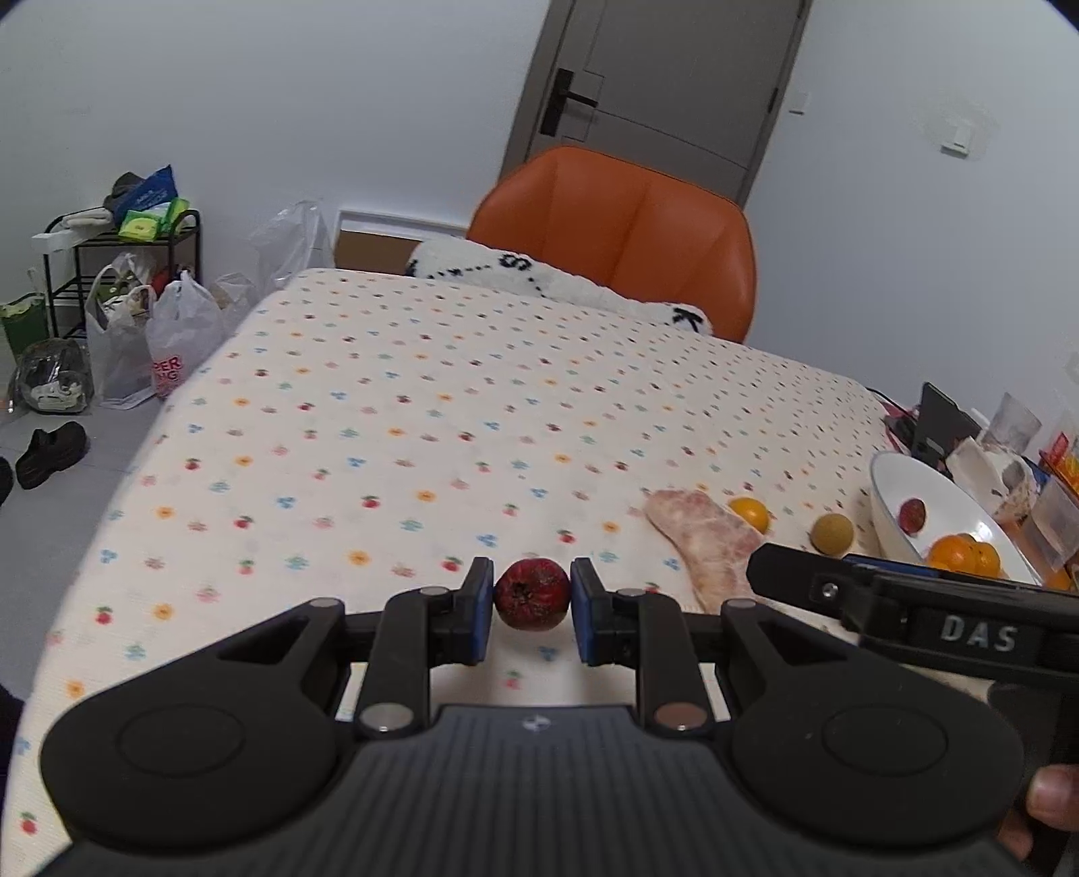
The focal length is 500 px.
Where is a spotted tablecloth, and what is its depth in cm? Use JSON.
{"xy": [419, 419], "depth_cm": 26.9}
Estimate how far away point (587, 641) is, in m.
0.102
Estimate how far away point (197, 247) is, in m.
1.329
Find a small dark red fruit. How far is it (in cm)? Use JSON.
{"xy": [531, 594], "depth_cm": 13.6}
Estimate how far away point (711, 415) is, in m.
0.371
